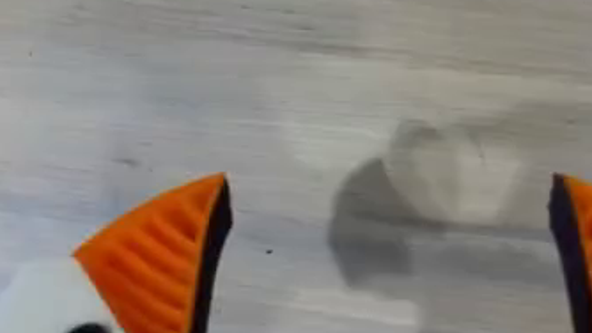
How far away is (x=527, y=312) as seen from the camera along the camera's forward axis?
345 millimetres

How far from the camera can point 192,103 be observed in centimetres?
38.7

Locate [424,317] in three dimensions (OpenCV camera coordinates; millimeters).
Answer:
(73, 86, 359)

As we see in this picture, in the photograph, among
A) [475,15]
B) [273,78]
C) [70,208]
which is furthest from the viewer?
[70,208]

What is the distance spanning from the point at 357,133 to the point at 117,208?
5.88 inches

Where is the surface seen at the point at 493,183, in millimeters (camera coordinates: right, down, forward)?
(109, 9, 347)

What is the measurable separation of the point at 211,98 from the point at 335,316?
0.14 metres

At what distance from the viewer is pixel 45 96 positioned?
408 millimetres

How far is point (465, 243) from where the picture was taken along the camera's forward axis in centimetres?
35.2

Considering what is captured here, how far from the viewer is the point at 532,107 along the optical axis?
0.34m

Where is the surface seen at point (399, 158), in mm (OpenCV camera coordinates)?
(58, -4, 359)

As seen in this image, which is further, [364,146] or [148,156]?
[148,156]

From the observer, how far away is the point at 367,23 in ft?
1.18

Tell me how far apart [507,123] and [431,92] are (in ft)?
0.15

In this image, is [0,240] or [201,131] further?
[0,240]

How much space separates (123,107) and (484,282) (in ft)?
0.76

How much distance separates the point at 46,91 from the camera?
40.8cm

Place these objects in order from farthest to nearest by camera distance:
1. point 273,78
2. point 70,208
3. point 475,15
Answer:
point 70,208 → point 273,78 → point 475,15

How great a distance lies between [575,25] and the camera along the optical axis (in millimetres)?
333

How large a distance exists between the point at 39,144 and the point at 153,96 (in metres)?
0.08

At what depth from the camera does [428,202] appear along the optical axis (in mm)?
356

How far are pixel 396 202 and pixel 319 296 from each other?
70mm
